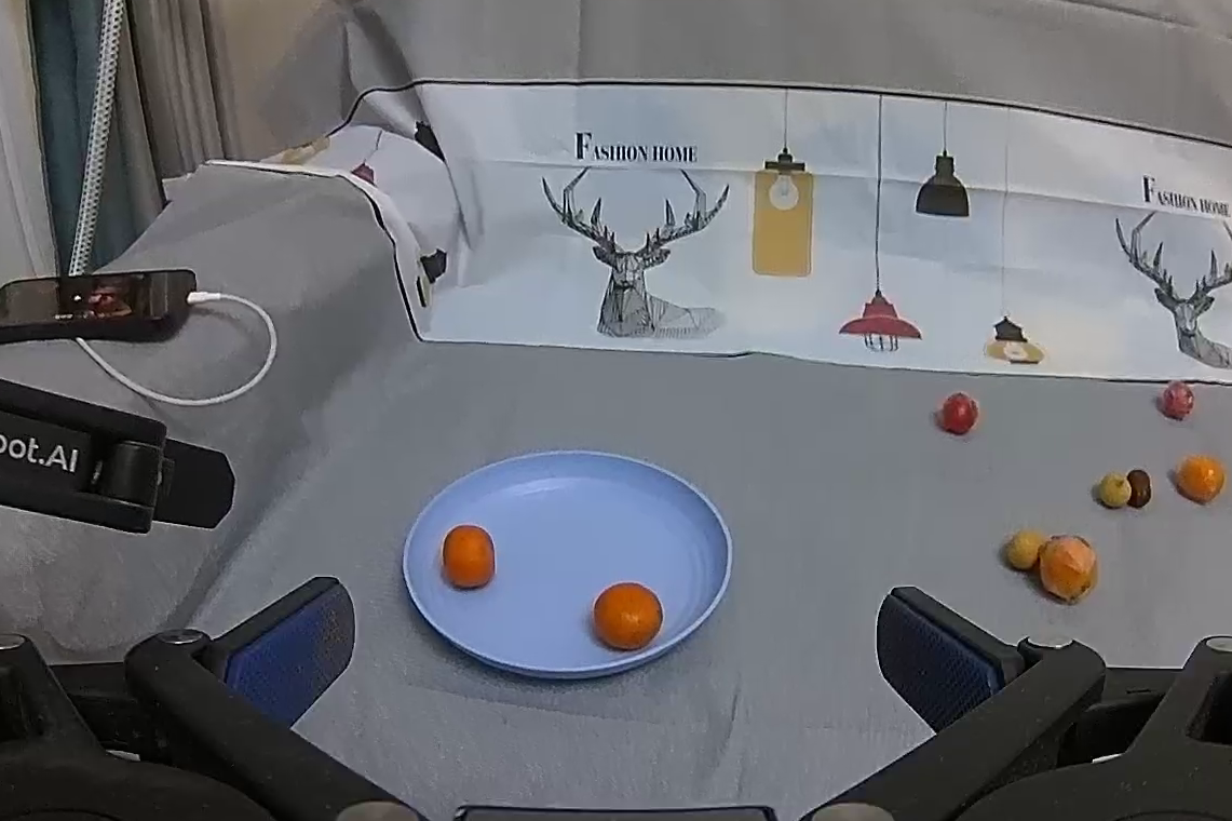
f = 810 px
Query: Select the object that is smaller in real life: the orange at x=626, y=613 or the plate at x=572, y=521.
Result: the orange
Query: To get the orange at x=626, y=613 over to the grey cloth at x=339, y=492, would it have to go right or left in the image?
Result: left
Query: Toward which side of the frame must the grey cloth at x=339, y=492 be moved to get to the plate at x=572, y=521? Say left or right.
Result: right
